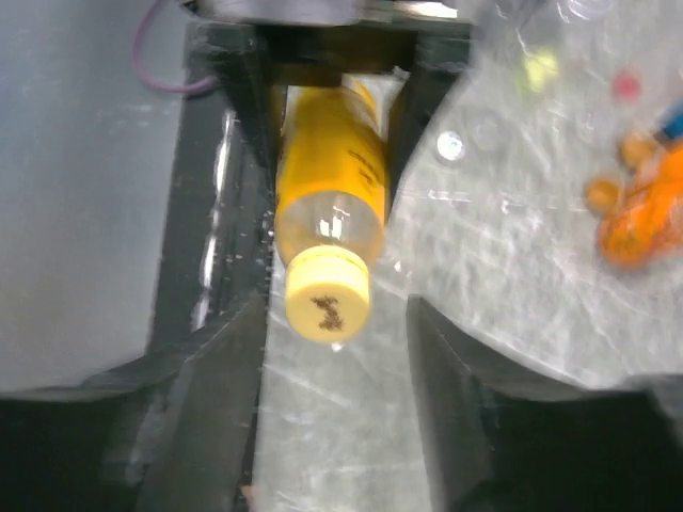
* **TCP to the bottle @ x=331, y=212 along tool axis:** 40 millimetres.
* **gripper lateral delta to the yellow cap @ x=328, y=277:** 2 millimetres left.
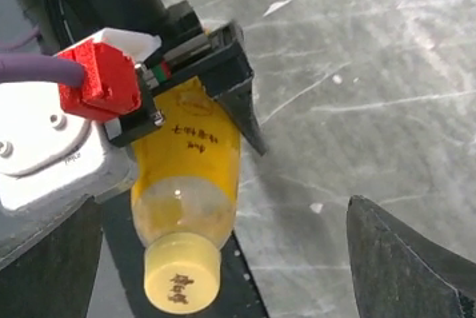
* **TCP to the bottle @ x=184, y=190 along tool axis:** 50 millimetres.
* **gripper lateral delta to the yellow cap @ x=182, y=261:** 17 millimetres left.
